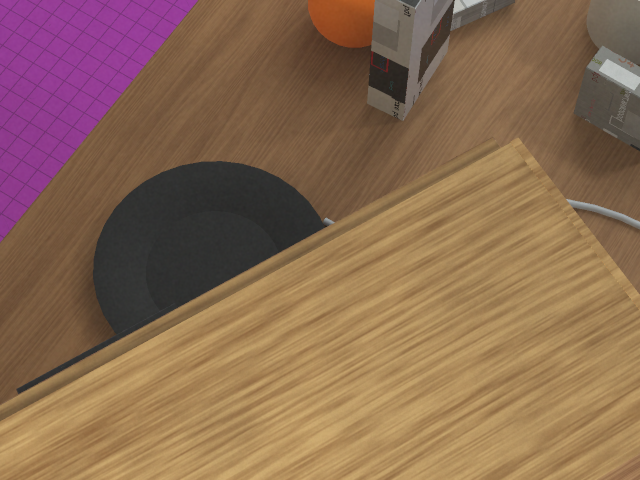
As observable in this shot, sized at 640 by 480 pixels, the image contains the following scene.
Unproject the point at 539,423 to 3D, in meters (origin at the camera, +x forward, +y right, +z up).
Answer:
(0.927, 0.113, -0.094)

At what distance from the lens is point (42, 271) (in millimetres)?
1504

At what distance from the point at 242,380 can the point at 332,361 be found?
0.05 meters

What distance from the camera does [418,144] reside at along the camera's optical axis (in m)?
1.57

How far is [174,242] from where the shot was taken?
1.51 meters

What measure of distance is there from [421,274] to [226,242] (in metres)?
0.57

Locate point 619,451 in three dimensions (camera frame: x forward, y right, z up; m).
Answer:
(0.921, 0.153, -0.108)

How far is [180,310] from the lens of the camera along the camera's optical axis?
961 millimetres

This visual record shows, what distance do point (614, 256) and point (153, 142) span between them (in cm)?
40.6

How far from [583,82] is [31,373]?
0.52 meters

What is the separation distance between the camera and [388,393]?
93.3 centimetres

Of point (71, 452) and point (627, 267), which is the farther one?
point (627, 267)

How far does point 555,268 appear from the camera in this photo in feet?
3.17

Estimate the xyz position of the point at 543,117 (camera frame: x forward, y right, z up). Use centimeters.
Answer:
(158.1, 19.5, 10.7)

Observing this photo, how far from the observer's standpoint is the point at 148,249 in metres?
1.51

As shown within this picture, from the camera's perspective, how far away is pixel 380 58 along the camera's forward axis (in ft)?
4.96

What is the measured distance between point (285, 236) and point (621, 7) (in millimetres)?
348

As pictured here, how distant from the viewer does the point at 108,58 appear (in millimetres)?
2376

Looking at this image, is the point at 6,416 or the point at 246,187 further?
the point at 246,187

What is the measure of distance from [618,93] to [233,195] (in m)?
0.34
